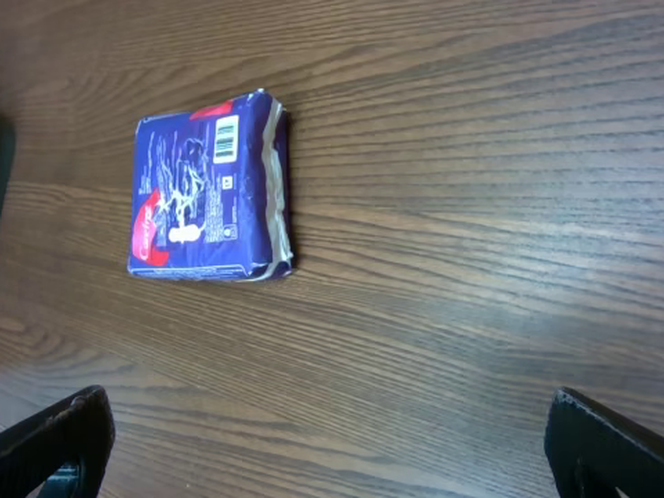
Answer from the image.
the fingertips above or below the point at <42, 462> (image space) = above
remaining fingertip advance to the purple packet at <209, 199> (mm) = 223
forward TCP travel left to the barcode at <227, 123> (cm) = 24
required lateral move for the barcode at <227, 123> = left
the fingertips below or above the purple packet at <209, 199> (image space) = below
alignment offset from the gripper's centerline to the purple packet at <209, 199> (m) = 0.08 left / 0.03 down
